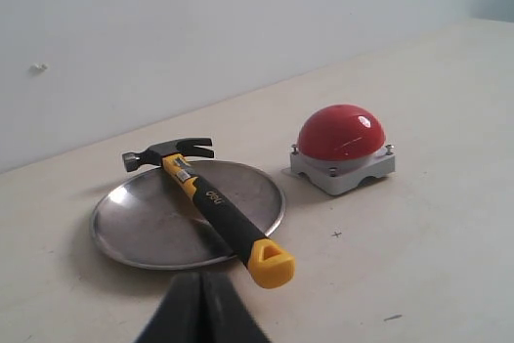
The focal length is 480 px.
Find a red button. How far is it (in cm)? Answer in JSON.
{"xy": [339, 133], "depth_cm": 50.7}
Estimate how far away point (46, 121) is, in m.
0.686
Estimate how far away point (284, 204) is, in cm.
48.4
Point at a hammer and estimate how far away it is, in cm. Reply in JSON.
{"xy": [267, 261], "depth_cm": 36.1}
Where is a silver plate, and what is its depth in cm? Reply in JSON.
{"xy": [146, 224], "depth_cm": 51.1}
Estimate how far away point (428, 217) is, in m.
0.462
